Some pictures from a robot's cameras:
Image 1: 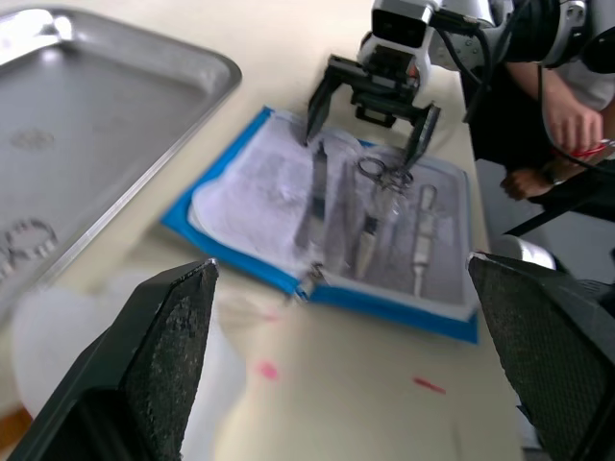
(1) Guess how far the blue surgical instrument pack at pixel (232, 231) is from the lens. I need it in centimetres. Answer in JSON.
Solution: {"answer_cm": 22.8}
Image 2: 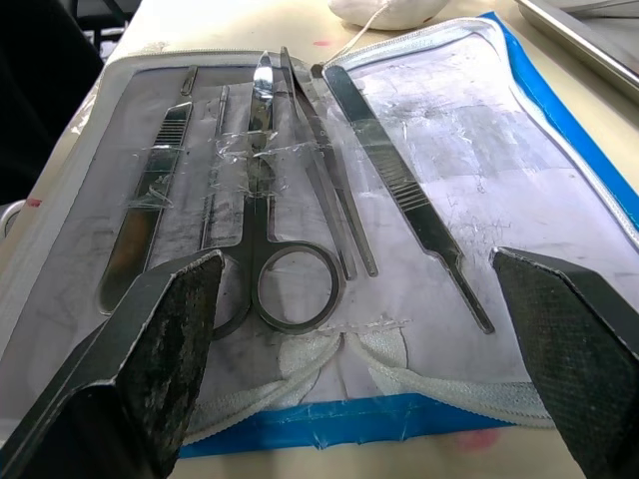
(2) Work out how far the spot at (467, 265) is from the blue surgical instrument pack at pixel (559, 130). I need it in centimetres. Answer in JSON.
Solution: {"answer_cm": 7.3}
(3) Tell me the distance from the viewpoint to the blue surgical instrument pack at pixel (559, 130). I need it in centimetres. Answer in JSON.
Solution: {"answer_cm": 13.7}
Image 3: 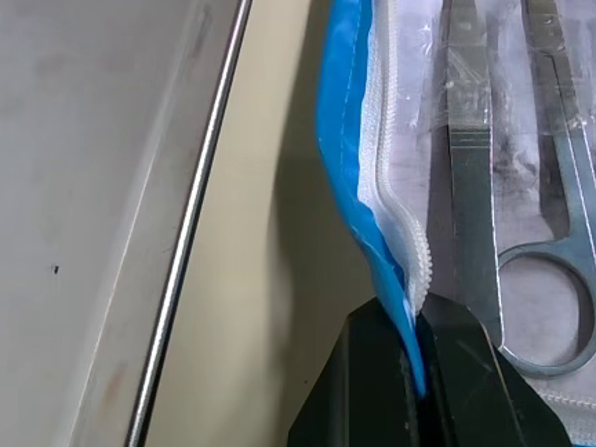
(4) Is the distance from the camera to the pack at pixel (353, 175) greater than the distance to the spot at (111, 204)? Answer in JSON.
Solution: {"answer": false}
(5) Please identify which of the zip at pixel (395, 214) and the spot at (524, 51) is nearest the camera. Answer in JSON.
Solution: {"answer": "zip at pixel (395, 214)"}
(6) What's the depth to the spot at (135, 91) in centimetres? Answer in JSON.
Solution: {"answer_cm": 16.4}
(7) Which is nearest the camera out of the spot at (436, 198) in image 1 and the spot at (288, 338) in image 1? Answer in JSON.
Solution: {"answer": "spot at (288, 338) in image 1"}
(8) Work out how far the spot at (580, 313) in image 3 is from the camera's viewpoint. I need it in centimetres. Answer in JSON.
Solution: {"answer_cm": 9.6}
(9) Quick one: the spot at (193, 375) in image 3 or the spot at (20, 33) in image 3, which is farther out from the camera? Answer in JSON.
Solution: {"answer": "spot at (20, 33) in image 3"}
